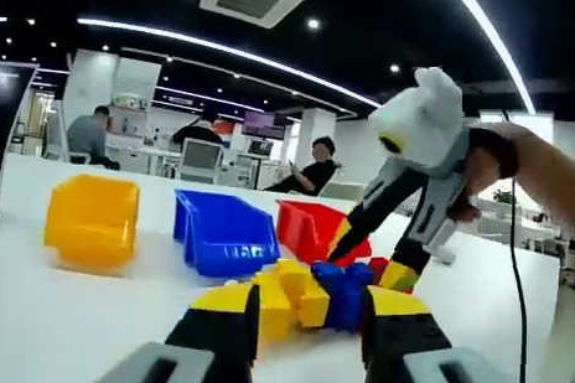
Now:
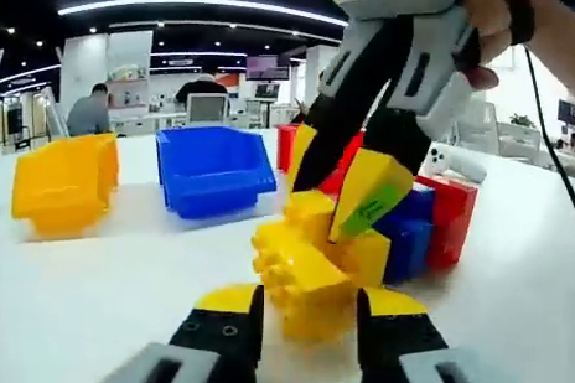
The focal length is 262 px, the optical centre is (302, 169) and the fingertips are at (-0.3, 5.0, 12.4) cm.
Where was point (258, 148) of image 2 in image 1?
[268, 225]
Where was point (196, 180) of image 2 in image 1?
[217, 247]
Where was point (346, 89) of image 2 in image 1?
[373, 207]
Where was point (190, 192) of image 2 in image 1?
[210, 256]
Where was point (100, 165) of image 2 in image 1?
[129, 213]
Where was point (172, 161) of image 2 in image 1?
[199, 227]
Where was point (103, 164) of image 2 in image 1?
[131, 212]
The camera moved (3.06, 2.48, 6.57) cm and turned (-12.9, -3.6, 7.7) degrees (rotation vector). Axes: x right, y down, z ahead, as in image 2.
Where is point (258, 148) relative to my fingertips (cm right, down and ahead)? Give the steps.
Match in image 1: (268, 225)
Lens distortion: small
With the camera's turn undone = (268, 225) rotated by (12.9, 3.6, -7.7) degrees = (289, 168)
Disparity in x = 289 - 258 = 31 px
Pixels from centre = 289 - 302 = -13 px
Depth = (focal length · move right - pixels from centre · move ahead) / disparity = (262 · 3.06 - (-13) · 6.57) / 31 = (801.72 - (-85.41)) / 31 = 887.13 / 31 = 28.6 cm
Right of the camera = (x - centre x) · depth / focal length = (258 - 302) · 28.6 / 262 = -4.8 cm
Down from the camera = (y - centre y) · depth / focal length = (148 - 169) · 28.6 / 262 = -2.3 cm
Offset = (right, down, depth) - fingertips = (-4.8, -2.3, 28.6) - (-0.3, 5.0, 12.4) = (-4.5, -7.3, 16.2) cm
Between the fingers? no
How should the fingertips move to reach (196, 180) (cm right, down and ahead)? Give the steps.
Match in image 1: (217, 247)
Lens distortion: small
With the camera's turn undone = (217, 247) rotated by (12.9, 3.6, -7.7) degrees = (245, 194)
Disparity in x = 245 - 196 = 49 px
Pixels from centre = 245 - 302 = -57 px
Depth = (focal length · move right - pixels from centre · move ahead) / disparity = (262 · 3.06 - (-57) · 6.57) / 49 = (801.72 - (-374.49)) / 49 = 1176.21 / 49 = 24.0 cm
Right of the camera ≈ -10.3 cm
Down from the camera ≈ 1.1 cm
Offset = (right, down, depth) - fingertips = (-10.3, 1.1, 24.0) - (-0.3, 5.0, 12.4) = (-10.0, -3.9, 11.6) cm
Between the fingers? no
